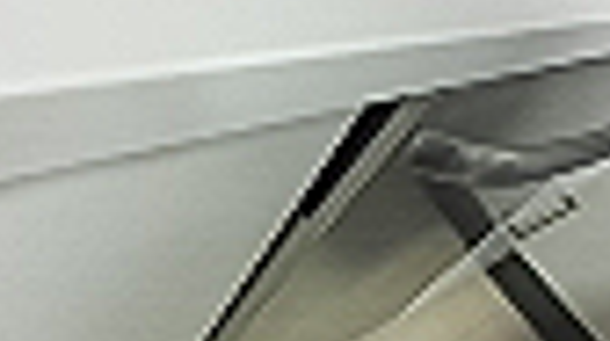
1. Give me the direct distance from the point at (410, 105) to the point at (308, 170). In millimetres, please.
About 77 millimetres
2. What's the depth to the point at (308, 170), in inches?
About 16.8 inches
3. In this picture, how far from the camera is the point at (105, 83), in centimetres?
About 21.8 centimetres
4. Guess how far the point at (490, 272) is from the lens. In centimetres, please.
About 167.6 centimetres
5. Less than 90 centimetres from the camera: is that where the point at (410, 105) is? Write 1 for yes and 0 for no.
1
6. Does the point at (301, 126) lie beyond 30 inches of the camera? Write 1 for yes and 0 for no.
0
